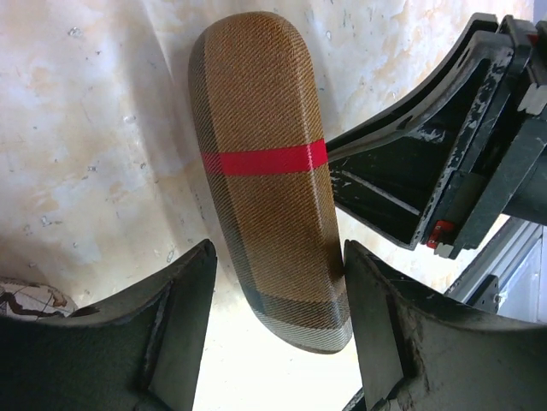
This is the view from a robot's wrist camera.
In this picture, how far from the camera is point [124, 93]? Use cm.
Somewhere near 14.9 centimeters.
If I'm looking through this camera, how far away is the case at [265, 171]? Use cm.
It's roughly 12.5 centimeters from the lens.
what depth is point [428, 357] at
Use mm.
Somewhere near 64 millimeters.
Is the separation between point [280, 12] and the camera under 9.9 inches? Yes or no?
Yes
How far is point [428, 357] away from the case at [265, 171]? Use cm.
Around 8.1 centimeters.
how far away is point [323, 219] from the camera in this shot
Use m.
I'd estimate 0.129 meters.
